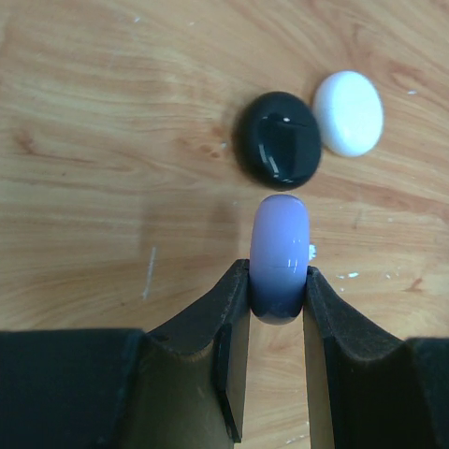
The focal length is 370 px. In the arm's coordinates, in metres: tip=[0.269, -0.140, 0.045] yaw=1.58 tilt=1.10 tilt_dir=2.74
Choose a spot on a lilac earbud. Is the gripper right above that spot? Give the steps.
Lilac earbud: at (279, 252)
Going straight down, the gripper lands at: (228, 269)
Error right in the picture ≈ -0.018 m, after correcting for the viewing angle (in raw pixels, the point is right of the landing spot)
Error up in the picture ≈ 0.008 m
Picture right, in the arm's axes = (cos(yaw), sin(yaw)) = (cos(1.58), sin(1.58)) = (-0.009, 1.000)
Picture up, in the arm's axes = (-sin(yaw), cos(yaw)) = (-1.000, -0.009)
Move = error right × picture right + error up × picture up = -0.018 × (-0.009, 1.000) + 0.008 × (-1.000, -0.009) = (-0.008, -0.018) m
New position = tip + move = (0.269, -0.140) + (-0.008, -0.018) = (0.261, -0.158) m
Distance to move = √((-0.008)² + (-0.018)²) = 0.01970 m
Lined up (within 0.02 m)? 0.01970 < 0.02, so yes
